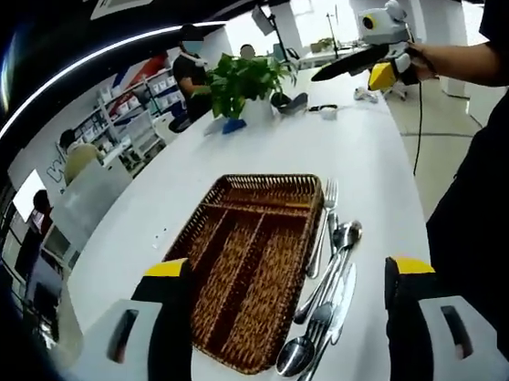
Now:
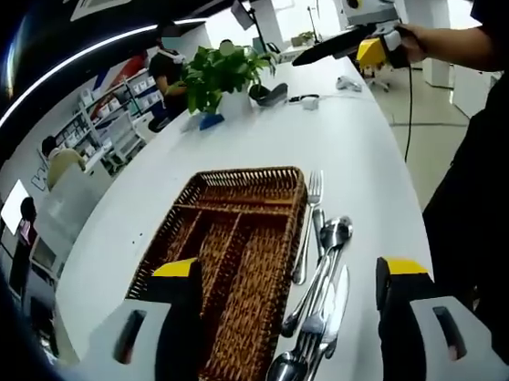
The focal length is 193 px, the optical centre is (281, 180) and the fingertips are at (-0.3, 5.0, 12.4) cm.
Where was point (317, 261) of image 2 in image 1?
[329, 258]
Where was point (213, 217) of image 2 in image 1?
[237, 216]
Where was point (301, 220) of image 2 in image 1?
[317, 222]
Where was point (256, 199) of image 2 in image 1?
[278, 201]
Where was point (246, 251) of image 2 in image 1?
[267, 247]
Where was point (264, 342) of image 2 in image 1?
[280, 325]
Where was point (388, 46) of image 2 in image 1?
[398, 68]
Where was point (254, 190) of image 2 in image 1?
[276, 194]
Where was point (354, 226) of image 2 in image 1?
[363, 230]
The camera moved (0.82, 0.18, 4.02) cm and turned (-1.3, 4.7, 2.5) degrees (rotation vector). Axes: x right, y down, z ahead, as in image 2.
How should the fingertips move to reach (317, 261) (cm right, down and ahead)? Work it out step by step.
In image 1: (329, 258)
Lens distortion: too large to triangulate
Depth ≈ 24.8 cm
Right of the camera ≈ 4.9 cm
Down from the camera ≈ 11.2 cm
From the fingertips = (right, down, depth) − fingertips = (4.9, 11.2, 24.8) − (-0.3, 5.0, 12.4) = (5.2, 6.2, 12.4) cm
Between the fingers? no
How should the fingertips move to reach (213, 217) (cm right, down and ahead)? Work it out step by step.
In image 1: (237, 216)
Lens distortion: too large to triangulate
Depth ≈ 32.6 cm
Right of the camera ≈ -12.2 cm
Down from the camera ≈ 6.7 cm
From the fingertips = (right, down, depth) − fingertips = (-12.2, 6.7, 32.6) − (-0.3, 5.0, 12.4) = (-11.9, 1.7, 20.2) cm
Between the fingers? no
